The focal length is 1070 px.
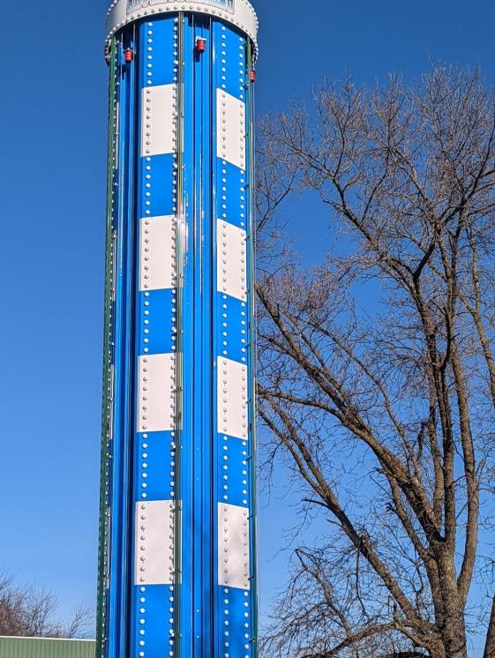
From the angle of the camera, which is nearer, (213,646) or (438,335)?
(213,646)

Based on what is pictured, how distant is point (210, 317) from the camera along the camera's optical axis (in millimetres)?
16251

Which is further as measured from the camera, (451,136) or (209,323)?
(451,136)

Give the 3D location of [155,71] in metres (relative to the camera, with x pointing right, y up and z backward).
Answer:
(-1.49, 4.13, -17.51)

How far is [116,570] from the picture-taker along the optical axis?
15.2 m

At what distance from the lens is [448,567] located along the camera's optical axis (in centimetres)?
2098

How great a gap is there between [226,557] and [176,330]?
3472 millimetres

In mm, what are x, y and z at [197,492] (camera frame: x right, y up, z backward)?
(-724, -2365, -15272)

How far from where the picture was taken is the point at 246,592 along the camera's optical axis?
15.3m

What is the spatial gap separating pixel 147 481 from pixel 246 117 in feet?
21.2

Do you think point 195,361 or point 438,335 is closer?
point 195,361

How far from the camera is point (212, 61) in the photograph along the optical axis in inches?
696

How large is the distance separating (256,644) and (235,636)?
502mm

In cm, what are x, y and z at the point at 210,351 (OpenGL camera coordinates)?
(-56, -34, -1605)

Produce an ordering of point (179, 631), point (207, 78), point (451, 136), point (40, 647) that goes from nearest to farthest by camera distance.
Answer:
point (179, 631) < point (207, 78) < point (451, 136) < point (40, 647)

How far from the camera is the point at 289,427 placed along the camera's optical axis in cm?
2294

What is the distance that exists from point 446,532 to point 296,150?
877 cm

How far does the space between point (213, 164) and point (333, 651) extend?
387 inches

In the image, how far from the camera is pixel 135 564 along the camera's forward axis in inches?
589

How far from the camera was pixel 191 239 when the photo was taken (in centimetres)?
1657

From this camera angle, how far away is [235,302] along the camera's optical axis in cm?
1662

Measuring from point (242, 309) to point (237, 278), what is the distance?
498mm

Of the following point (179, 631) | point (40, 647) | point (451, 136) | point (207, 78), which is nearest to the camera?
point (179, 631)
